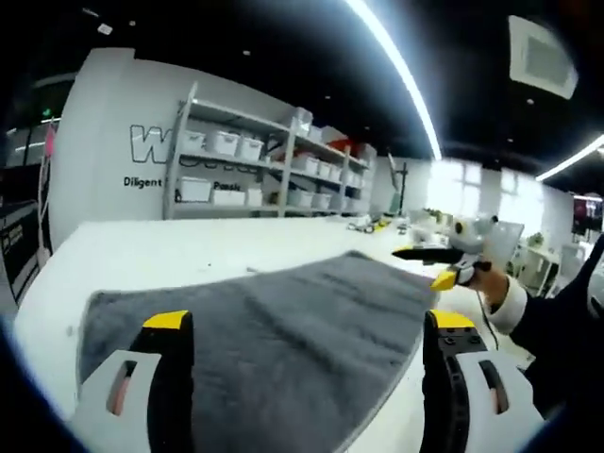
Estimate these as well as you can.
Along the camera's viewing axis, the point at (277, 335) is 0.25 m out.
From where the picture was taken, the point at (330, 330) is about 0.27 m away.
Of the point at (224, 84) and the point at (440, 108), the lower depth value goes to the point at (224, 84).
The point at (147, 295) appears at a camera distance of 0.25 m.
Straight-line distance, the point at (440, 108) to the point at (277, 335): 4.24 m.
